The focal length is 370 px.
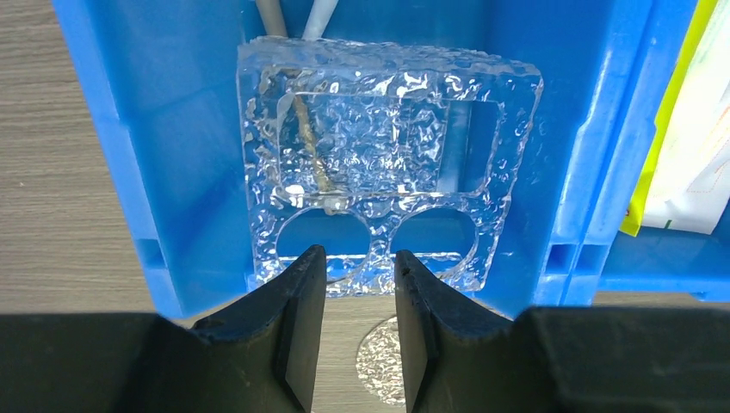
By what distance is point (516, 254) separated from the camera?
0.148 m

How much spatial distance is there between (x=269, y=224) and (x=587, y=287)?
0.115 meters

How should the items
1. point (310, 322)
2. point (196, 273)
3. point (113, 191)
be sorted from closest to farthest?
point (310, 322)
point (196, 273)
point (113, 191)

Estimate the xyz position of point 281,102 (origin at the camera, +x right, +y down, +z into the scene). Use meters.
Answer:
(-0.025, -0.032, 0.111)

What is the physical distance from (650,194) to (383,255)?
167 mm

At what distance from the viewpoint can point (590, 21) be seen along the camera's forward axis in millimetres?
99

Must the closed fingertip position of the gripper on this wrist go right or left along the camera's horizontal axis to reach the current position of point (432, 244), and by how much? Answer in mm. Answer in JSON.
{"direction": "right", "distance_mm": 33}

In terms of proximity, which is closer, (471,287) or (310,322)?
(310,322)

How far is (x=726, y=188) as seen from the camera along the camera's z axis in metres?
0.209

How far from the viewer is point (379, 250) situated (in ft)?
0.500

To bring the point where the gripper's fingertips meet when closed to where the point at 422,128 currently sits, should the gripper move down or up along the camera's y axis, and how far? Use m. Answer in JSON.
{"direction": "up", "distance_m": 0.046}

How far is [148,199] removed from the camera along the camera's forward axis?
0.119m

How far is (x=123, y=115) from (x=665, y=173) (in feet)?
0.821

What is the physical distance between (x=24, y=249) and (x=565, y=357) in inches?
14.09

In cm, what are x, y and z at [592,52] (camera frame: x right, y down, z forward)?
(6.1, -4.2, 9.8)

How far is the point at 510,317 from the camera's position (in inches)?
6.04

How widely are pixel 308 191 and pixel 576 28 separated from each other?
0.097m

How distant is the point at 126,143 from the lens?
0.361 feet

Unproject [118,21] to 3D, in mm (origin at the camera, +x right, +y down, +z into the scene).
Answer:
(-69, -52, 103)

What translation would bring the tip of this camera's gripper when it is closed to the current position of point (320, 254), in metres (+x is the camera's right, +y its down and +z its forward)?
(-0.013, -0.002, -0.016)

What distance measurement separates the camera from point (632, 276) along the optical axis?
19.9 centimetres

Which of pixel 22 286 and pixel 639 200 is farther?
pixel 22 286

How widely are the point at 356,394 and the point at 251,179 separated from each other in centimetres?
27.7

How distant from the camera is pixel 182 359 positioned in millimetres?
39

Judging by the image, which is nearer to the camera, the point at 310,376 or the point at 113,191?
the point at 310,376

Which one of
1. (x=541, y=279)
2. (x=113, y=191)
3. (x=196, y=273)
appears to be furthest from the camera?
(x=113, y=191)

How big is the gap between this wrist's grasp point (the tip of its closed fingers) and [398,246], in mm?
21
